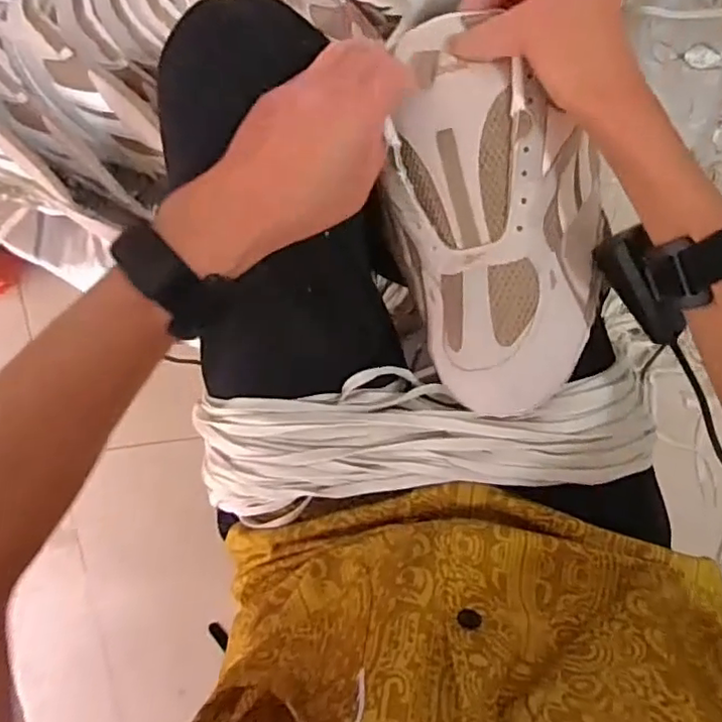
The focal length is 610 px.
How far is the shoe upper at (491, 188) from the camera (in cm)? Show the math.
Edges: (468, 12), (506, 416)
Physical span ≈ 24.4 cm
Span in pixels = √((506 − 468)² + (416 − 12)²) = 406 px
Distance = focal length × physical span / span in pixels = 610 × 24.4 / 406 = 36.7 cm
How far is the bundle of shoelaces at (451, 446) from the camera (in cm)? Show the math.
Edges: (201, 466), (647, 406)
Physical span ≈ 29.2 cm
Span in pixels = √((647 − 201)² + (466 − 406)²) = 450 px
Distance = focal length × physical span / span in pixels = 610 × 29.2 / 450 = 39.6 cm
